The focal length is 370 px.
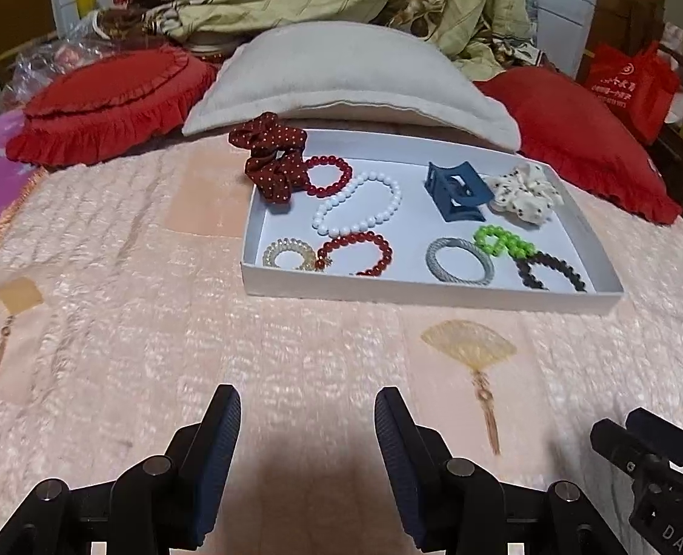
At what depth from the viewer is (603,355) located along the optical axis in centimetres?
26.6

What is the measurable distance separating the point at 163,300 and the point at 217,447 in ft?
0.683

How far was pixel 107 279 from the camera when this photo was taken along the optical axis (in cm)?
26.9

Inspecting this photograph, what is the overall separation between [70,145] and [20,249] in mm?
166

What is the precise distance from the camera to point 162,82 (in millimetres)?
399

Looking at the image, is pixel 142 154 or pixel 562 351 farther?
pixel 142 154

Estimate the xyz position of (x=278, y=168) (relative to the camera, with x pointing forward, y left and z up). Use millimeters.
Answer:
(321, 55, 98)

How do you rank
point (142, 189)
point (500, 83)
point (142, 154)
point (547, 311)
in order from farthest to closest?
1. point (500, 83)
2. point (142, 154)
3. point (142, 189)
4. point (547, 311)

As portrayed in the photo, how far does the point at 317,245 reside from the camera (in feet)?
1.029

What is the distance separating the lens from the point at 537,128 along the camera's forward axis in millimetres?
484

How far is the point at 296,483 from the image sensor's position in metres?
0.187

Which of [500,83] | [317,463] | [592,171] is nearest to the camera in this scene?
[317,463]

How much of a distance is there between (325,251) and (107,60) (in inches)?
20.03

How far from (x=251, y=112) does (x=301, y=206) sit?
166 mm

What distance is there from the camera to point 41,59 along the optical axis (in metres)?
0.556

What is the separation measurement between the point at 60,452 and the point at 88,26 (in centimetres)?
98.5

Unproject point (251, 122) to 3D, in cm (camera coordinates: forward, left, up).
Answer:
(33.1, 8.3, 15.1)

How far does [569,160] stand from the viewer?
464mm

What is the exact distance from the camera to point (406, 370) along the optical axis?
244 mm

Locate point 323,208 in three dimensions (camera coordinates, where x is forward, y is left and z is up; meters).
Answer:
(0.337, 0.016, 0.063)

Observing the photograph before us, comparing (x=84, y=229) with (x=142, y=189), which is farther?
(x=142, y=189)

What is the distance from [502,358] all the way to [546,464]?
3.38 inches

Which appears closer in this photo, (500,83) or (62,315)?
(62,315)
